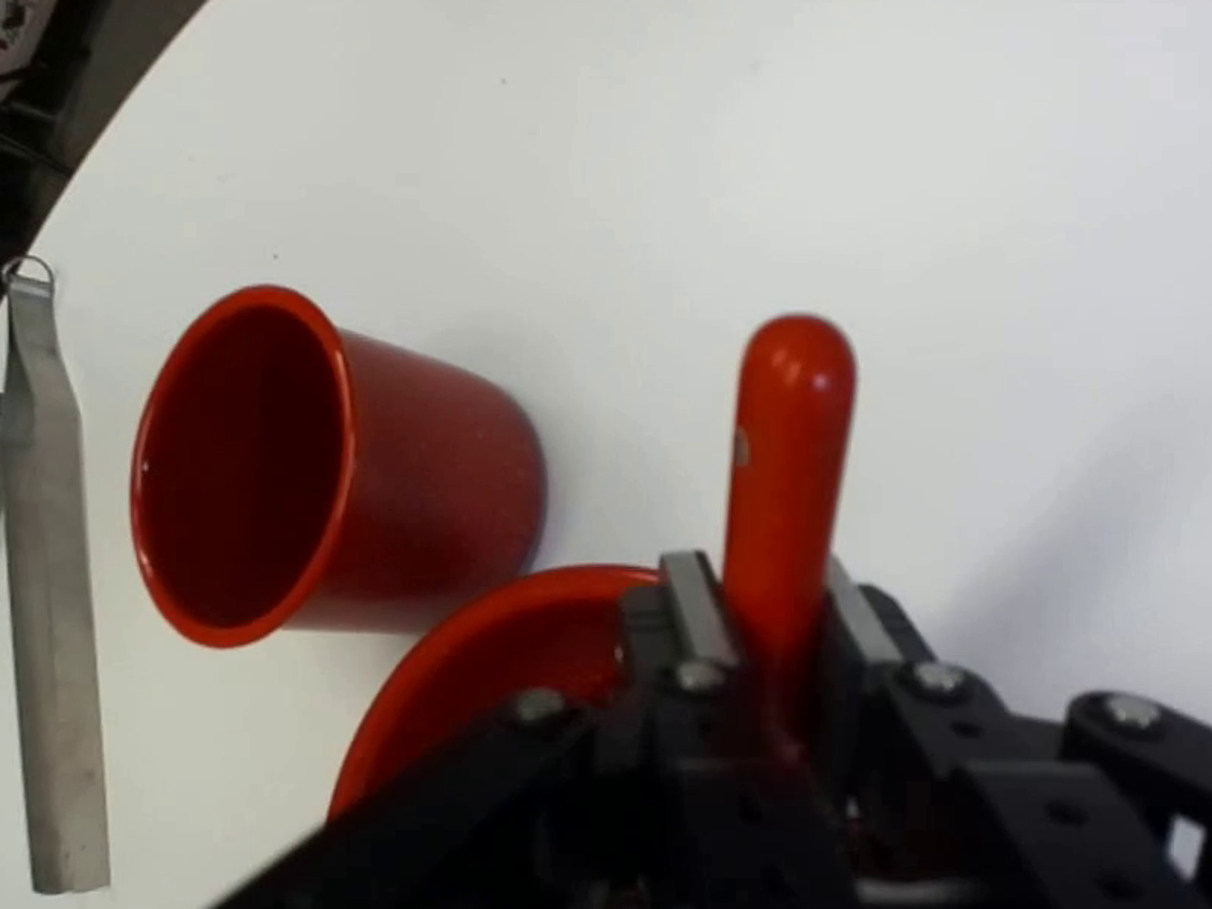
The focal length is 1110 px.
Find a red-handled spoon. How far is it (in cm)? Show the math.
Location: (793, 449)
Edges: (726, 519), (832, 529)
Apparent size = √((832 - 726)² + (529 - 519)²) = 106 px
True size ≈ 1.3 cm
Depth = focal length · true size / apparent size = 1110 · 1.3 / 106 = 13.6 cm
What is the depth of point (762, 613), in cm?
14.7
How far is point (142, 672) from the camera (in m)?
0.45
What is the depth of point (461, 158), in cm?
35.8
